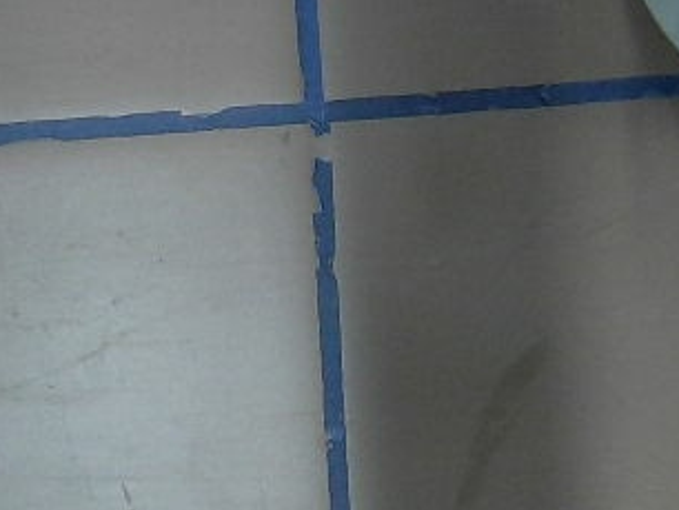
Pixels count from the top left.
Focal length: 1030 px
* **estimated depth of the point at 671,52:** 48 cm.
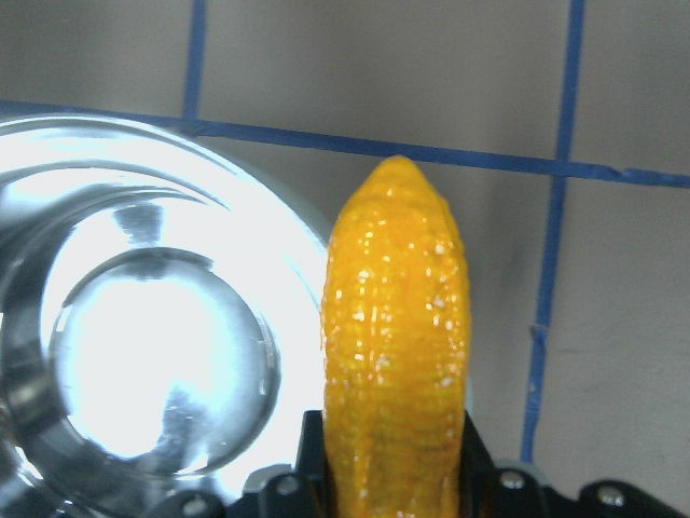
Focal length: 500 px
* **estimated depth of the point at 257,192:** 20 cm.
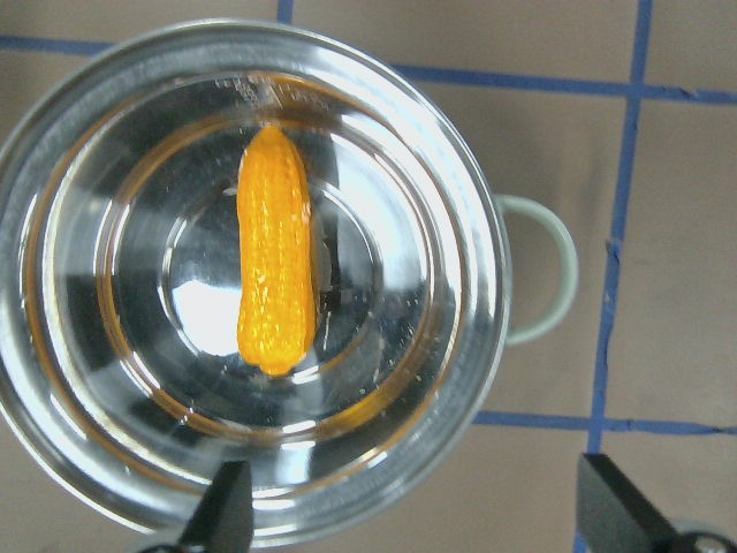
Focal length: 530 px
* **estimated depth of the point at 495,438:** 38 cm.
